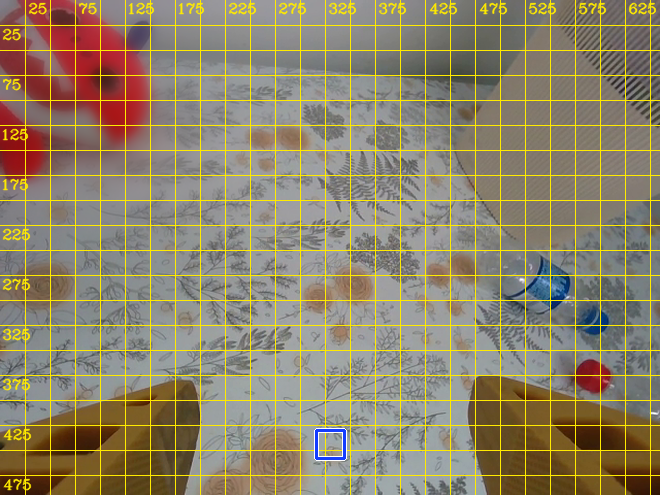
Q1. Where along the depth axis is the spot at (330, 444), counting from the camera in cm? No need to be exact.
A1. 32

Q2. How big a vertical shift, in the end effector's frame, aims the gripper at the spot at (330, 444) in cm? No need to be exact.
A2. 21 down

